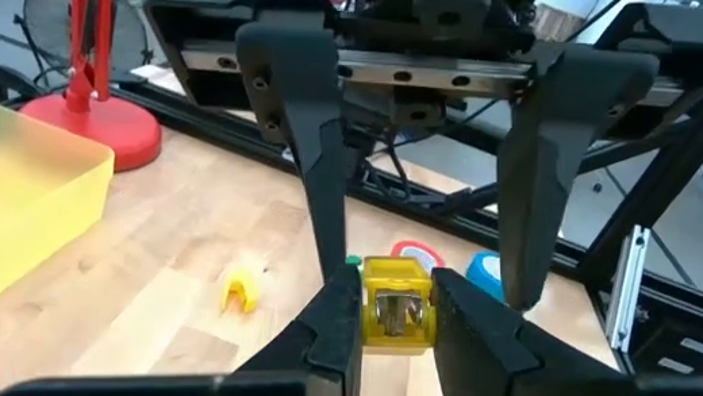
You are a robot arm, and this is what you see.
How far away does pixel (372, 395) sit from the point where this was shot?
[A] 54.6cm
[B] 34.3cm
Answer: [B]
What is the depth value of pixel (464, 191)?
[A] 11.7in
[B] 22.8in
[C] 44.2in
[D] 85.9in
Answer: [B]
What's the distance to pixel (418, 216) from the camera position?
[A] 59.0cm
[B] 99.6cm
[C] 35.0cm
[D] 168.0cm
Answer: [A]
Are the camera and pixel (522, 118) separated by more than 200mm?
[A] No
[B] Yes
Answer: [A]
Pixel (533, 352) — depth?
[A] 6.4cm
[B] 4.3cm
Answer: [A]
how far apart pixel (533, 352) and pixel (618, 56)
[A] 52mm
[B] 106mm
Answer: [B]
